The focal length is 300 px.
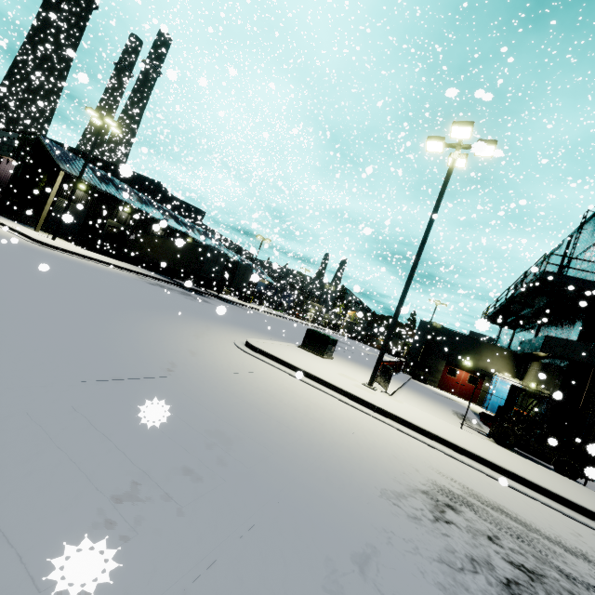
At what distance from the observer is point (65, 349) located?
15.9 ft

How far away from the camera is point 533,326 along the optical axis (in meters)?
24.2

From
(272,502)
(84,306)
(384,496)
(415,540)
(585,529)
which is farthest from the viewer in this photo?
(84,306)

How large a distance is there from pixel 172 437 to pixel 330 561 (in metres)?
2.12

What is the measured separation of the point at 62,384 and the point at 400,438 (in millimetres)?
6794

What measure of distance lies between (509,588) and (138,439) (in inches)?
170

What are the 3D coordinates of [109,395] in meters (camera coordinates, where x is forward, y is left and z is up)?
(3.94, 2.49, -1.30)

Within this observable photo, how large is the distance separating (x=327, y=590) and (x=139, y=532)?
1.51 metres

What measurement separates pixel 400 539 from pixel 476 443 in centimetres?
675

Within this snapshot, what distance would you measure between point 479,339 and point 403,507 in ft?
80.2

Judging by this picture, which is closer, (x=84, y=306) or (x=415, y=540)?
(x=415, y=540)

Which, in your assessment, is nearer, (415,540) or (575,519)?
(415,540)

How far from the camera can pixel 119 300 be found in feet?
34.7

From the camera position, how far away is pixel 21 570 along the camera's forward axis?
66.9 inches

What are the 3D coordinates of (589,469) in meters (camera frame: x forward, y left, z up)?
(2.92, -2.87, -1.68)

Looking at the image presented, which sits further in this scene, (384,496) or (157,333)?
(157,333)

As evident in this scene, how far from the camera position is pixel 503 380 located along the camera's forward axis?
21609 millimetres

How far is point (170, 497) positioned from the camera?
264 centimetres

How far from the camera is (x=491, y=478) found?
6.79 meters

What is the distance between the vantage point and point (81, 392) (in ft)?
12.3

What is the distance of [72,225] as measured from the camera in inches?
1219

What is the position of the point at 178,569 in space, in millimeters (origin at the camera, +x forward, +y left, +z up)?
(2039, 812, -1864)

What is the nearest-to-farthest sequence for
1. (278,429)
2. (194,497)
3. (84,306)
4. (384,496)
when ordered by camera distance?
1. (194,497)
2. (384,496)
3. (278,429)
4. (84,306)
